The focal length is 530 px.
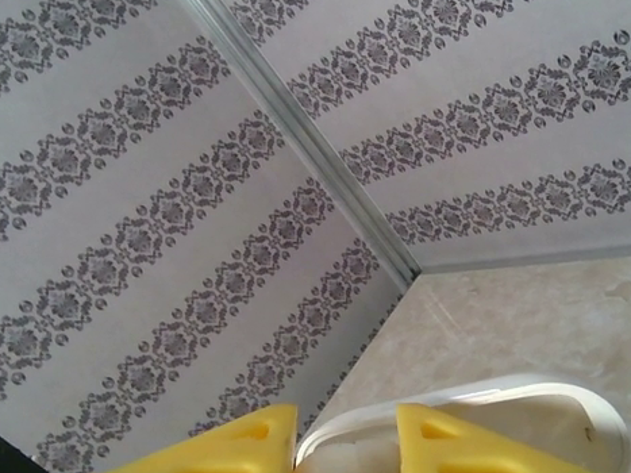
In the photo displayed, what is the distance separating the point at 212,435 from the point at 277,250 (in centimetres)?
75.1

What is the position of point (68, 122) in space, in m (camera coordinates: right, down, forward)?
(-0.313, -0.145, 0.687)

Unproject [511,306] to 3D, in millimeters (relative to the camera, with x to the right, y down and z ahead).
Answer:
(248, 88, 660)

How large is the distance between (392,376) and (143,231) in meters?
0.385

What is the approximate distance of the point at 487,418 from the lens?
0.289 feet

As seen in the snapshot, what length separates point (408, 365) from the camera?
2.313ft

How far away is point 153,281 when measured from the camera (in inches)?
28.49

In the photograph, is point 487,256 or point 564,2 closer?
point 564,2

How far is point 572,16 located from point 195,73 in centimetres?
51.5

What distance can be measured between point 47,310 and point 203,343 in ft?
0.660

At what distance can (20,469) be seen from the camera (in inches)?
4.92

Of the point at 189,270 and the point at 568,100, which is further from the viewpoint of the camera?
the point at 189,270

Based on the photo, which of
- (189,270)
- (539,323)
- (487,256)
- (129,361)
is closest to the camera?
(539,323)

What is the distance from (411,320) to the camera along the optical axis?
78.6cm

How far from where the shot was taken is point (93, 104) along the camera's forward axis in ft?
2.319

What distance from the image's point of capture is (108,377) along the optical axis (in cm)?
67.9

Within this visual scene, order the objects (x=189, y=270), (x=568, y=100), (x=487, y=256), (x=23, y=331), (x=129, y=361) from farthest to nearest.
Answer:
(x=487, y=256) → (x=189, y=270) → (x=129, y=361) → (x=23, y=331) → (x=568, y=100)

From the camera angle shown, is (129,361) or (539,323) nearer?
(539,323)

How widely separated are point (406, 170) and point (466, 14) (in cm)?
27.1

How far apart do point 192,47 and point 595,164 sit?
572mm

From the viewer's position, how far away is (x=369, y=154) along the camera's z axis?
82.0 centimetres

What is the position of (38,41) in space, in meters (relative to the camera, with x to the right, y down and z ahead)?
(-0.346, -0.245, 0.678)

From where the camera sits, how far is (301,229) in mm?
857
